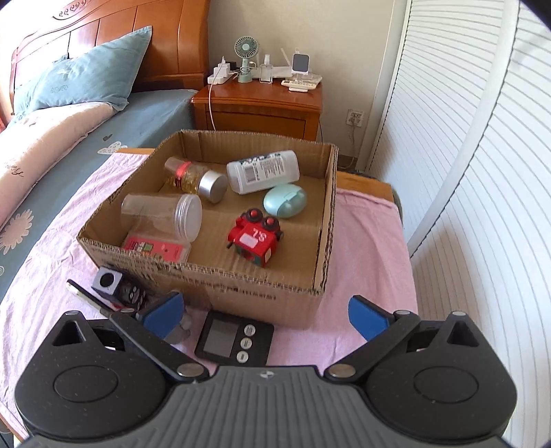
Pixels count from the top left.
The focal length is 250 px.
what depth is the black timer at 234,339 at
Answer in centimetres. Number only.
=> 22.9
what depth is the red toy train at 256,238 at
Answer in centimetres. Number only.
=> 26.1
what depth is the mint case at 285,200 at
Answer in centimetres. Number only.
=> 31.0
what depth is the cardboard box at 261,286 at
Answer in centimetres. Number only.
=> 18.9
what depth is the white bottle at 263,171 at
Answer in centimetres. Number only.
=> 31.1
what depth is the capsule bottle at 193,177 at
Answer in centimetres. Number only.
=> 31.4
